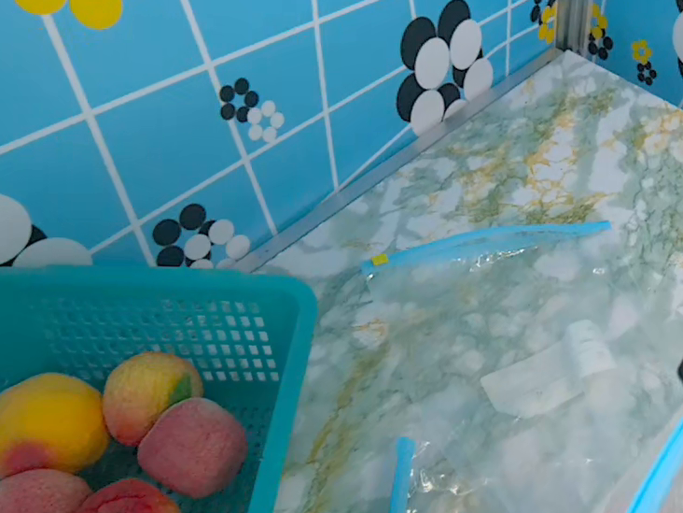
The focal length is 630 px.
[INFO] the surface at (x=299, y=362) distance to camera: 18.5 in
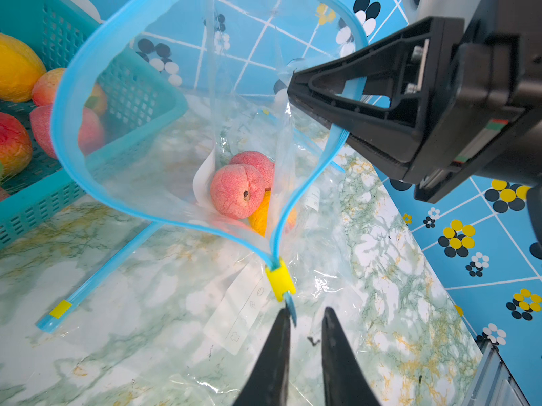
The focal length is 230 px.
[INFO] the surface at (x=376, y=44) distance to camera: 4.4 in
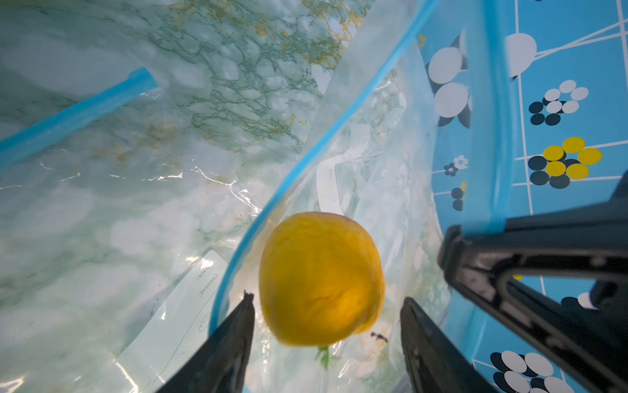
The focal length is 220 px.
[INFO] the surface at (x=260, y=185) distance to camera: 9.9 in
